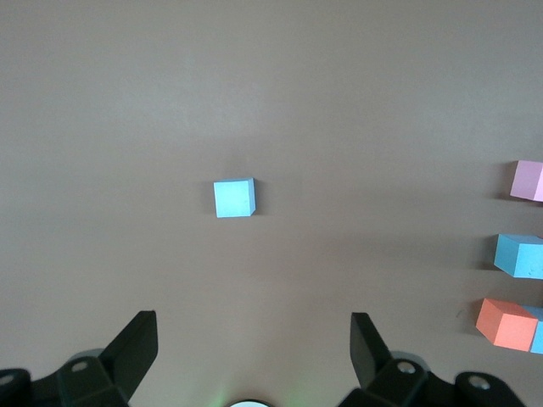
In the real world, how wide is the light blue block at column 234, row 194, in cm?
6.5cm.
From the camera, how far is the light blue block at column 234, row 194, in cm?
56.0cm.
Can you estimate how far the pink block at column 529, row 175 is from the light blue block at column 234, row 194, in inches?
19.4in.
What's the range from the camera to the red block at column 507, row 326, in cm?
56.3cm.
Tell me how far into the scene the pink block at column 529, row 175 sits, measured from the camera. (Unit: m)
0.543m.
